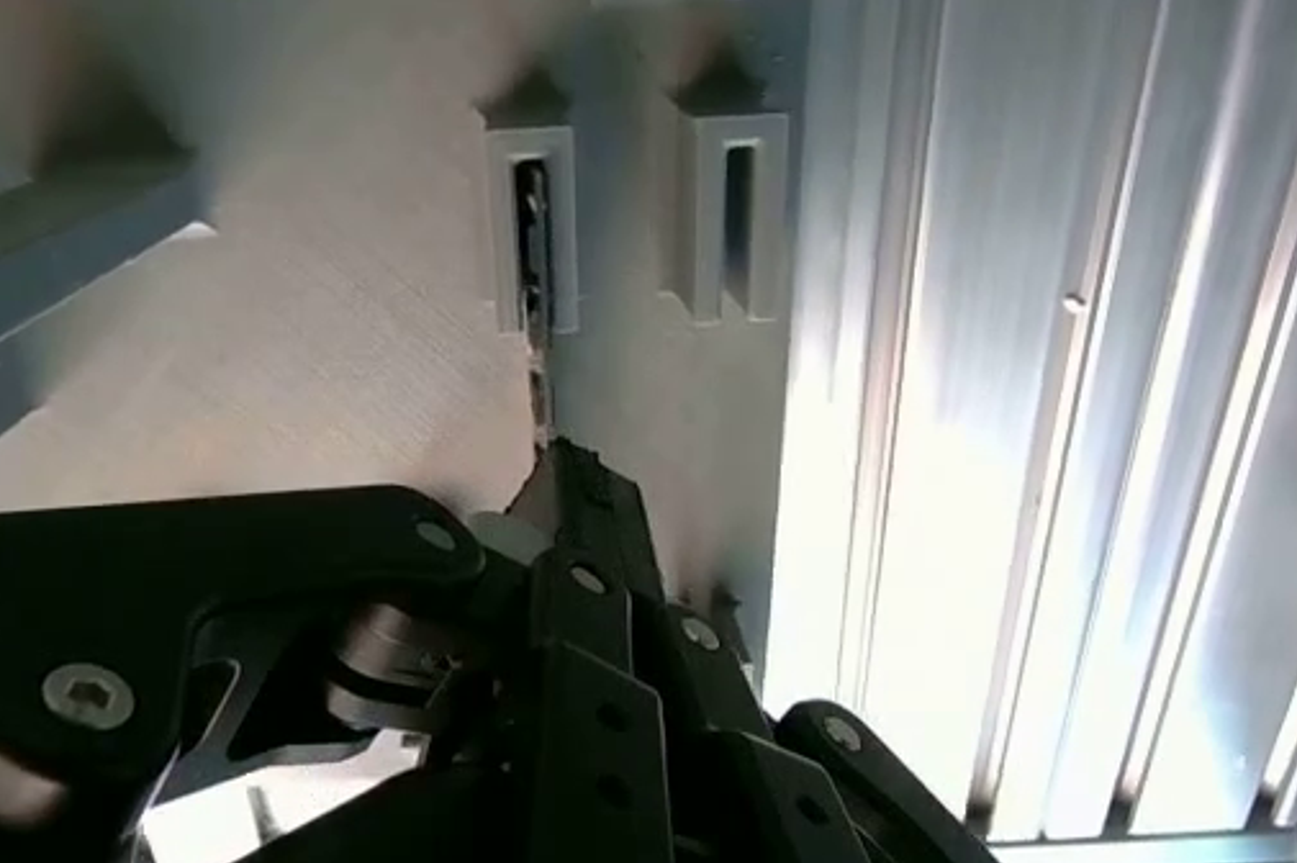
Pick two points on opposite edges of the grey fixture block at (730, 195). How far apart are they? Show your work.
True size ≈ 3.1 cm
Endpoints: (728, 289), (733, 115)
Size in the image = √((733 - 728)² + (289 - 115)²) = 174 px
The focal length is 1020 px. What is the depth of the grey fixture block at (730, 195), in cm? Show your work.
Depth = focal length · true size / size in the image = 1020 · 3.1 / 174 = 18.2 cm
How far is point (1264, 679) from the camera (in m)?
0.258
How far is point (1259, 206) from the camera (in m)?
0.201
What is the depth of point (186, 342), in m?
0.210
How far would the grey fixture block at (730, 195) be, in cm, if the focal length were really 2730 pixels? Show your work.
Depth = focal length · true size / size in the image = 2730 · 3.1 / 174 = 48.6 cm
